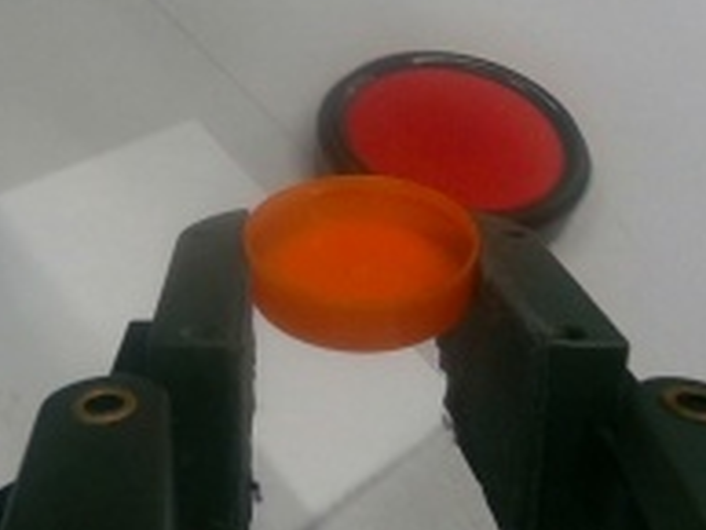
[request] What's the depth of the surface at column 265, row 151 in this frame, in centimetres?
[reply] roughly 20.6 centimetres
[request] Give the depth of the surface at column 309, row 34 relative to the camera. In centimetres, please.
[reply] roughly 24.3 centimetres
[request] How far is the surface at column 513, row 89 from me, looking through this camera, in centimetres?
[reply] roughly 21.7 centimetres
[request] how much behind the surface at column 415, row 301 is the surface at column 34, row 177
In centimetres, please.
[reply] roughly 11.0 centimetres
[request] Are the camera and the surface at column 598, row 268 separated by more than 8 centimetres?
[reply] yes
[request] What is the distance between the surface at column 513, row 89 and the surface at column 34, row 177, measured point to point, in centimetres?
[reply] roughly 12.7 centimetres
